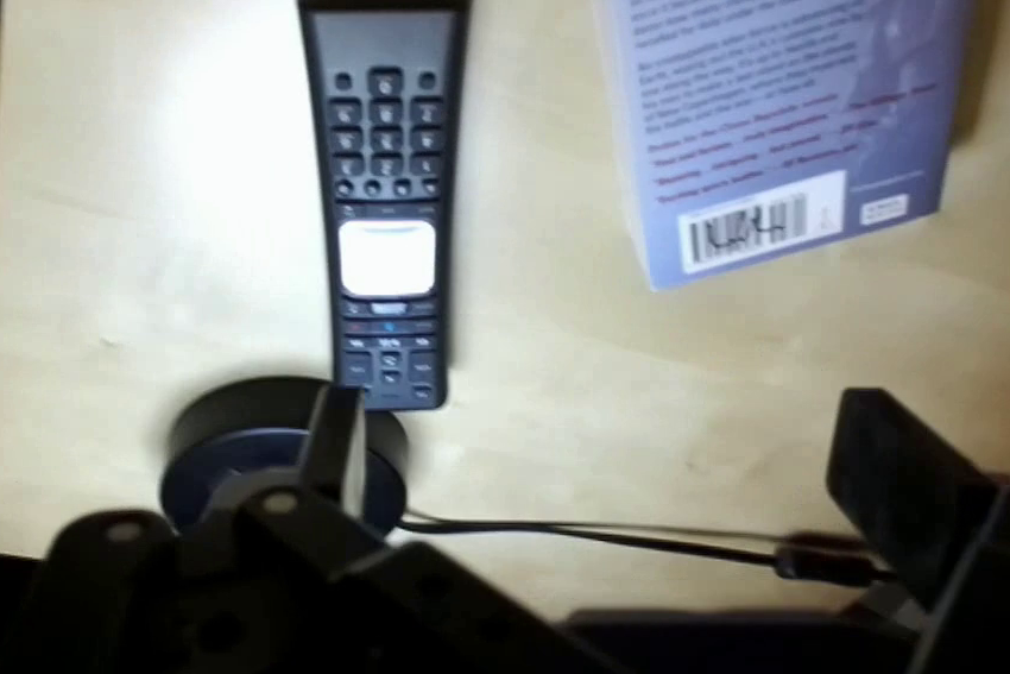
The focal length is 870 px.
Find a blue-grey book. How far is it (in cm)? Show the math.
Location: (790, 74)
Edges: (617, 93), (958, 93)
Apparent size = 958 - 617 = 341 px
True size: about 11.2 cm
Distance = focal length * true size / apparent size = 870 * 11.2 / 341 = 28.6 cm
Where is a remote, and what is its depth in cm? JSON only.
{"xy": [389, 150], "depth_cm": 28.6}
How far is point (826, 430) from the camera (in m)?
0.452
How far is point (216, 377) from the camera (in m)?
0.397
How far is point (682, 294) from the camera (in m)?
0.375
